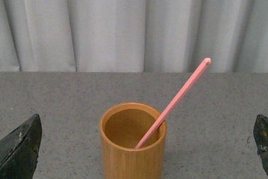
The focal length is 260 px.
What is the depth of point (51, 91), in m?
0.577
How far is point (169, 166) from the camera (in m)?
0.410
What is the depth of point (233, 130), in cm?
47.6
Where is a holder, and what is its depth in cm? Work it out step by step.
Position in the image: (133, 159)
Edge pixels: (103, 158), (163, 158)
Apparent span = 163 − 103 = 60 px
Actual span ≈ 7.1 cm
Distance from the camera = focal length × actual span ÷ apparent span = 260 × 7.1 ÷ 60 = 30.8 cm
